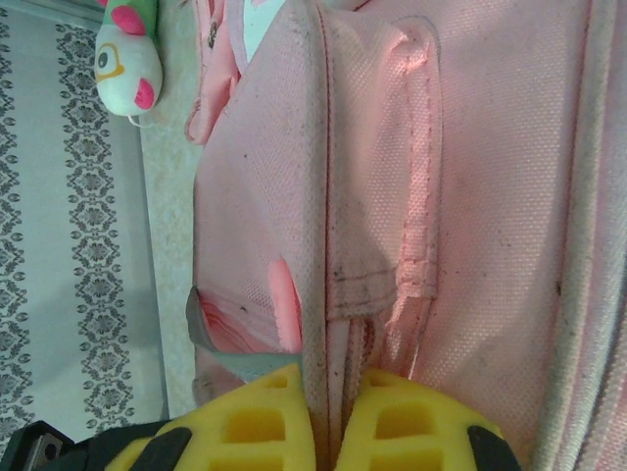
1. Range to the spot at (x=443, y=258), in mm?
96
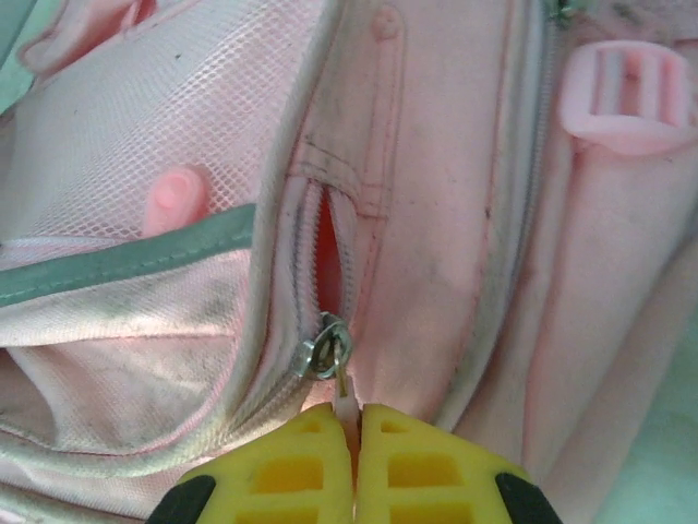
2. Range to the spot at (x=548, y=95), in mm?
135
